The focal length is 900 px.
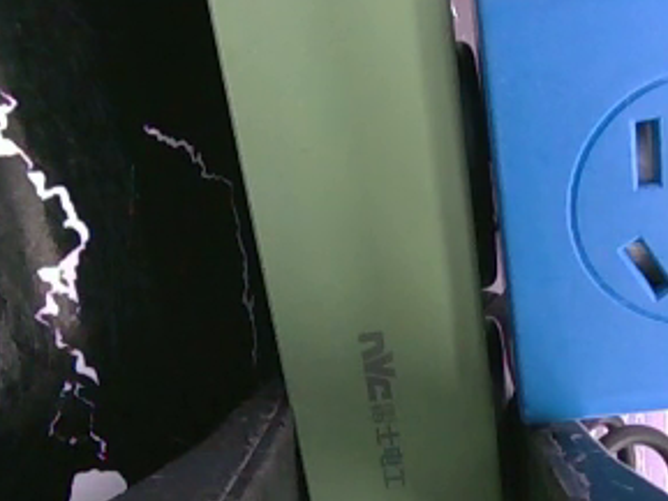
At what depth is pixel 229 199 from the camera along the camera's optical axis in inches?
5.54

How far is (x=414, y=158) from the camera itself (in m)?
0.117

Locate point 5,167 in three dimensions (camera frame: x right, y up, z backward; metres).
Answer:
(-0.036, 0.009, -0.103)

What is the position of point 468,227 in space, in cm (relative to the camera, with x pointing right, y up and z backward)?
(1.8, 0.3, -11.9)

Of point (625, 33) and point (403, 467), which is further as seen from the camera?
point (403, 467)

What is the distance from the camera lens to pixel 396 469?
13.2 centimetres

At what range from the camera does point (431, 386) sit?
0.127 meters

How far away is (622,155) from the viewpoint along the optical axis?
11.1cm

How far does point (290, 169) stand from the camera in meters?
0.119

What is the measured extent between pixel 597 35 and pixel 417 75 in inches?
0.89

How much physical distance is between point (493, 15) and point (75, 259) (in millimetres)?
58

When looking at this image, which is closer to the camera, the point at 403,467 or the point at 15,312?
the point at 15,312

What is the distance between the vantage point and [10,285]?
10.3 centimetres

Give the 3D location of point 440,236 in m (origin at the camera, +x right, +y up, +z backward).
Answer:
(0.014, 0.002, -0.120)

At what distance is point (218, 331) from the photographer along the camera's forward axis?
0.138 meters

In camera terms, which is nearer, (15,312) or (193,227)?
(15,312)

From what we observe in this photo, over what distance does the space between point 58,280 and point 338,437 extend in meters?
0.046

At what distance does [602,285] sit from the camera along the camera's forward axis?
117mm

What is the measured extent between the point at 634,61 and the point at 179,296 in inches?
2.71

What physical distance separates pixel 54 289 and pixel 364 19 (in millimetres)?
49

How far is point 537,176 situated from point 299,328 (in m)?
0.039
